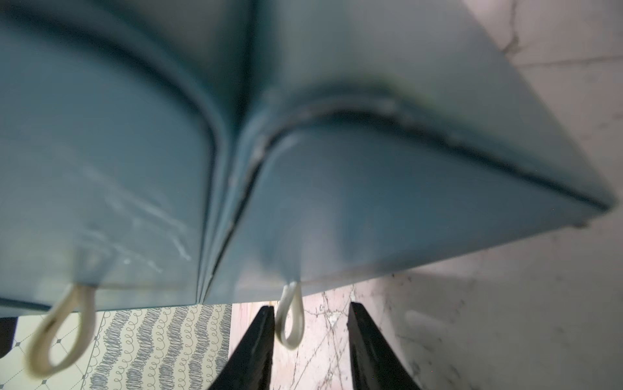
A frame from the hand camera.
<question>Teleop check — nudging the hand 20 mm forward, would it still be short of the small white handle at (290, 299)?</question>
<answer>no</answer>
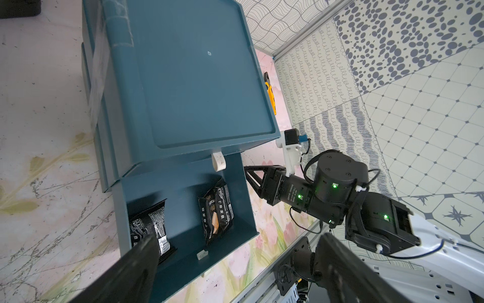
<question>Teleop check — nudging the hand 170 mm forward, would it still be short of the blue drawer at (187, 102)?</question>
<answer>no</answer>
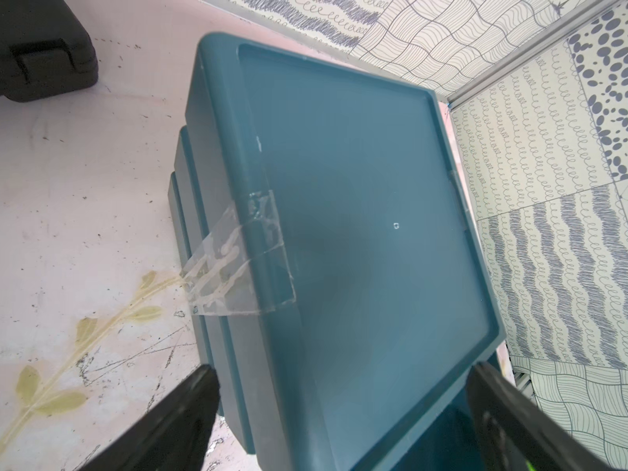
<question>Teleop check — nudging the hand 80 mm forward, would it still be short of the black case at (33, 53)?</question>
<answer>yes</answer>
